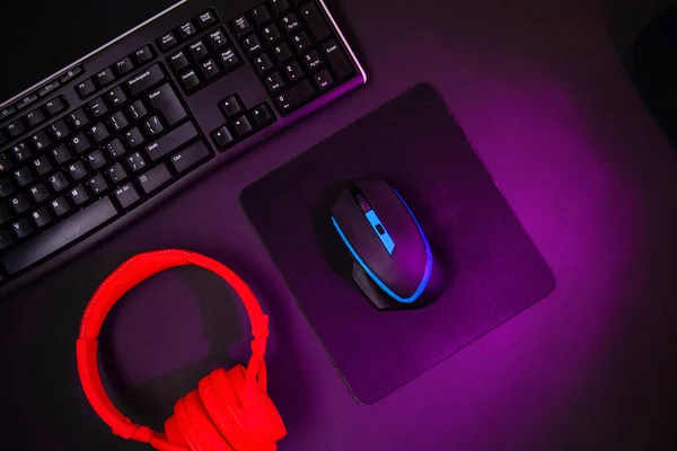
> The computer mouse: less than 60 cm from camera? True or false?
False.
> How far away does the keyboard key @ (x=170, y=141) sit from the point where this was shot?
Around 80.2 cm.
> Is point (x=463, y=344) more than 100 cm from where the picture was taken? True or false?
False.
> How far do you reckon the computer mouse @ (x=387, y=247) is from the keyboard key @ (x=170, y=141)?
Around 21.8 cm.
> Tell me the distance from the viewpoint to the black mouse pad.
Around 81.3 cm.
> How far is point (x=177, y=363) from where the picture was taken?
Around 81.8 cm.
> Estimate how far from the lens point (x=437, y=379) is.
Around 80.2 cm.
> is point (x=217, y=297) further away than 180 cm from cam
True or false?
False.
